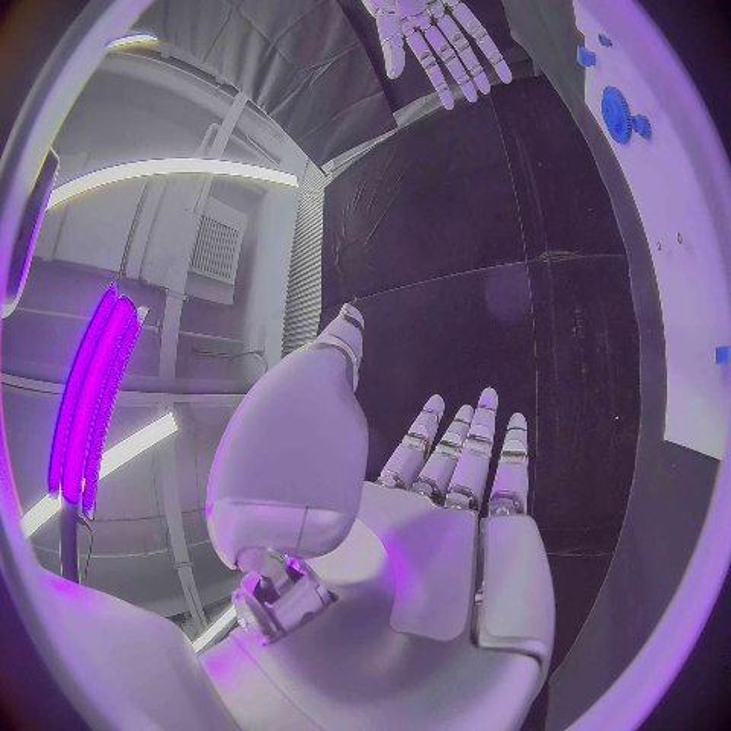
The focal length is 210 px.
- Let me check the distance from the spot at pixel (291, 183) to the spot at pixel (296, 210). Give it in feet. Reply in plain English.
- Around 1.0 ft.
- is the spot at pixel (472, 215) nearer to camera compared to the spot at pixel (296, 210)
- yes
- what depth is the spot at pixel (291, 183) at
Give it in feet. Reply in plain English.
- About 5.2 ft.
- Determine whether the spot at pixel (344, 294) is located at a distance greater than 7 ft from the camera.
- no
